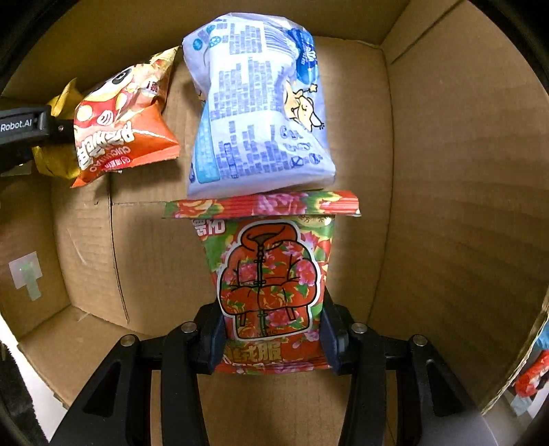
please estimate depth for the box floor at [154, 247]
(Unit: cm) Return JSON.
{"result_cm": 13.5}
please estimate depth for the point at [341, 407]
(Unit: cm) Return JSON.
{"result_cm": 9.5}
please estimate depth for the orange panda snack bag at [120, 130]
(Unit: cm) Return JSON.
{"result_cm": 8.0}
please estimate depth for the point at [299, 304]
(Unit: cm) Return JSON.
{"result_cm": 9.2}
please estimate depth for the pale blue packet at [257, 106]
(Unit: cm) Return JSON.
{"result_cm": 6.7}
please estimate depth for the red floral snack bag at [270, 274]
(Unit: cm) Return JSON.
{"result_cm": 8.9}
